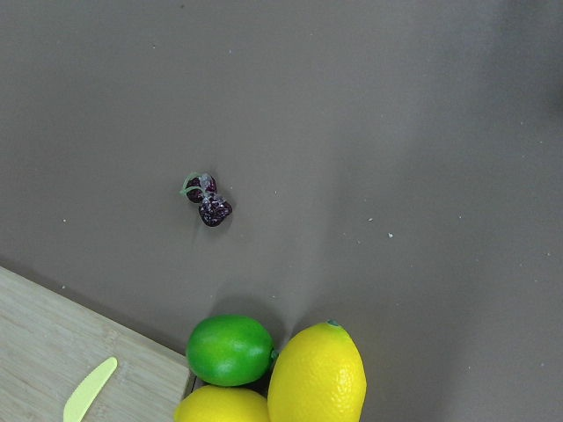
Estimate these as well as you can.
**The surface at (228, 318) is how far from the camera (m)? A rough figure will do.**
0.32 m

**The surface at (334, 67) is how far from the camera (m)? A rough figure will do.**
0.34 m

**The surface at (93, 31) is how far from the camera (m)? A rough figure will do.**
0.43 m

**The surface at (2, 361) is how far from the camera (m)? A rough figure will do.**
0.41 m

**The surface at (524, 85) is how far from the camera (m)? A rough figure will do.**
0.30 m

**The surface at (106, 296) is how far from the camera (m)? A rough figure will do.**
0.39 m

